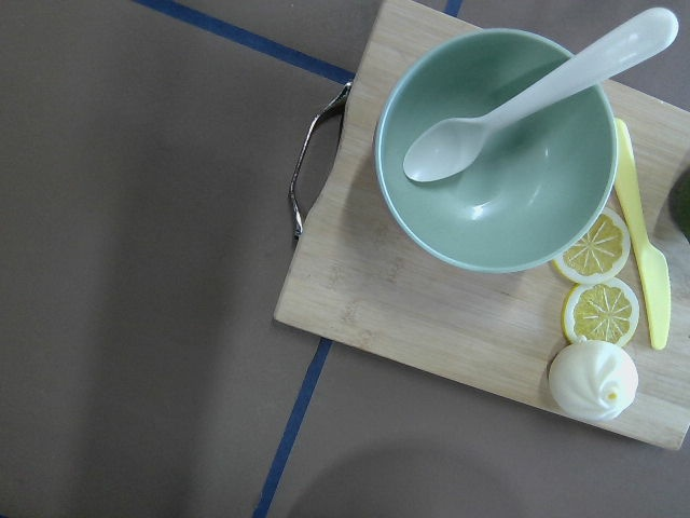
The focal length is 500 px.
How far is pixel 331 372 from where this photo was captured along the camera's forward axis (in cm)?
36.5

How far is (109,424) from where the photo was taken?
360 millimetres

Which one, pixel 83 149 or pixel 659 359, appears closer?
pixel 83 149

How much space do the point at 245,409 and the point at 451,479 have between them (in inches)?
6.48

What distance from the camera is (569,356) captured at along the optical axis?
0.35 m

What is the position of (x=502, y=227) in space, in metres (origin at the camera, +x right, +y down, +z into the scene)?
(0.100, -0.019, 0.319)

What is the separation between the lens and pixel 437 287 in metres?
0.35

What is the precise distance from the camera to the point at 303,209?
0.35m

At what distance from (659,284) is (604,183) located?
130 mm

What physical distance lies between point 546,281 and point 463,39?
18.2cm

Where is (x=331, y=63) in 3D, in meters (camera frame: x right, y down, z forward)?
(-0.010, -0.134, 0.345)

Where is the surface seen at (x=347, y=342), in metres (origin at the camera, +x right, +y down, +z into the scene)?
(0.001, 0.061, 0.356)

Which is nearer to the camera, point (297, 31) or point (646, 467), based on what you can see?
point (297, 31)

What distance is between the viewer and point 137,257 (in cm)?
35.0

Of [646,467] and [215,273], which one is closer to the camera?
[215,273]

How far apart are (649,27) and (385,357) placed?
0.25 meters

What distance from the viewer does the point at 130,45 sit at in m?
0.34

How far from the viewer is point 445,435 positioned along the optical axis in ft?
1.23

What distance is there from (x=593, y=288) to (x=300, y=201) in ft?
0.73

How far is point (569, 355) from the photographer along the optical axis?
35.1 centimetres

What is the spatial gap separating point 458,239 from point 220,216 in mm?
164
